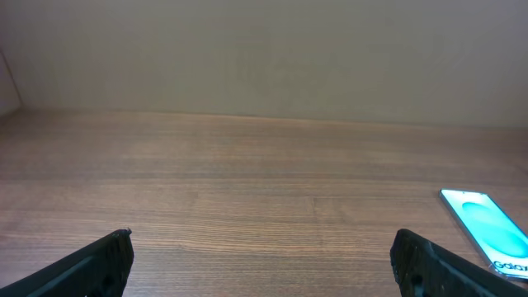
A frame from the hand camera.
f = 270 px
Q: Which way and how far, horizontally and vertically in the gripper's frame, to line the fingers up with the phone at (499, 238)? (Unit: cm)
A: 29.0 cm to the right; 17.0 cm down
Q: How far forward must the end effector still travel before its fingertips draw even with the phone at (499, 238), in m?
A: 0.174 m
